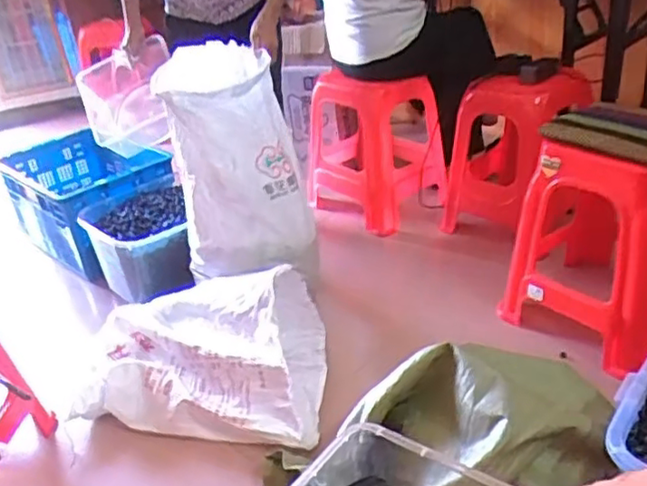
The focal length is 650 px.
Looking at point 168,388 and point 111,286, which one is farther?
point 111,286

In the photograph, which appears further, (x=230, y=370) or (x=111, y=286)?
(x=111, y=286)

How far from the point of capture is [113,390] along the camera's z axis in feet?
4.51

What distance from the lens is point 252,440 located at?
4.465 feet

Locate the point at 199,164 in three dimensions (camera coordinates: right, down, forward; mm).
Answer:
(-268, -170, 1415)

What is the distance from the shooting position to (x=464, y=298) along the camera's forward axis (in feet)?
6.11

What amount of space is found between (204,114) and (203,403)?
0.62 meters

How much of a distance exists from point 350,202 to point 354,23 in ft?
1.91

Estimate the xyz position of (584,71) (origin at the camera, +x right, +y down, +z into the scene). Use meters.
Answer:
(0.773, -0.509, 1.934)

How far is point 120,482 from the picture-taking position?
1287mm

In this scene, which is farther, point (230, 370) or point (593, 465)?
point (230, 370)

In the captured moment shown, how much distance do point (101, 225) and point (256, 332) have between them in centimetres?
64.7

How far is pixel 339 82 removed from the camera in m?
2.09

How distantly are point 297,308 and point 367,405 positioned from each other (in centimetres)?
34.8

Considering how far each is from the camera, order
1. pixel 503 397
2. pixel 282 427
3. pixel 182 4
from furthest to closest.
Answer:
pixel 182 4
pixel 282 427
pixel 503 397

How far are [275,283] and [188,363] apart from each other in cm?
28.5

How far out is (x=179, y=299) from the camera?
153.0cm

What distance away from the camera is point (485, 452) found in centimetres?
98.7

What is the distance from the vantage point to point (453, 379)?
1.11 meters

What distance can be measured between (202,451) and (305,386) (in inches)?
10.44

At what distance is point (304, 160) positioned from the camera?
8.019ft

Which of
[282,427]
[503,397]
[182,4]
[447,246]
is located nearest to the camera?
[503,397]

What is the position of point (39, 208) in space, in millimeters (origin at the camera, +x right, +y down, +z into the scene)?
(-874, -107, 2007)
